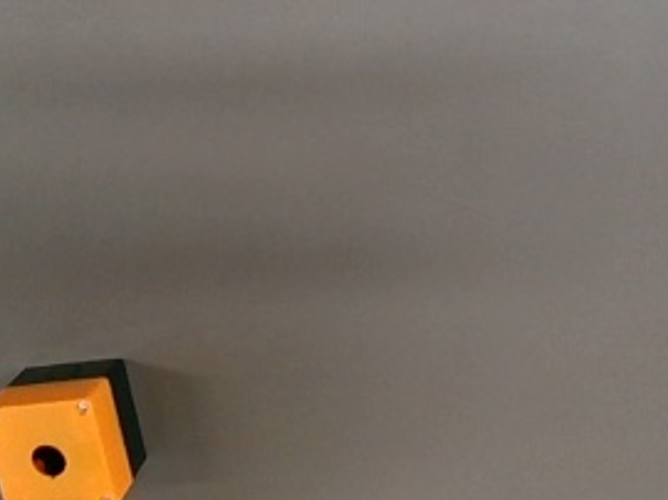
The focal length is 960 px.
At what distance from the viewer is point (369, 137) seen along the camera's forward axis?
0.587 m

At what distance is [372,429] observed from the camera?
25.49 inches

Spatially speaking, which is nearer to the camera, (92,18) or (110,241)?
(92,18)

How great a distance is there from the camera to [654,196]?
57.4cm

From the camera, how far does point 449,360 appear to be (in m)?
0.625

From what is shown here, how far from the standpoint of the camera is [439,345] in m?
0.622

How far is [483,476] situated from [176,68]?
334 mm

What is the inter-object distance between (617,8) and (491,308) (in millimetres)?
201

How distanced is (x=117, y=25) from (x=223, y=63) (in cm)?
6.7

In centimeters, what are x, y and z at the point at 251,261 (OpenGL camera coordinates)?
(-5.1, -0.7, -62.2)

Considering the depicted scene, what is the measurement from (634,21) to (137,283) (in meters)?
0.352

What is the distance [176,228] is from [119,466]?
156 mm

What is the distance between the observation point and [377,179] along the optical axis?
595mm

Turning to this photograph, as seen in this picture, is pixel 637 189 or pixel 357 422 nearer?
pixel 637 189

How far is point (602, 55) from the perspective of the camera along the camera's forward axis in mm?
553

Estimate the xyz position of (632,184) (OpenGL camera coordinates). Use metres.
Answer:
(0.184, 0.040, -0.574)

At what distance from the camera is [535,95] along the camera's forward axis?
0.566m

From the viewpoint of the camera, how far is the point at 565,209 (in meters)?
0.584

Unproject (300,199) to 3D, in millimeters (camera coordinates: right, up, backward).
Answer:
(-19, 32, -605)
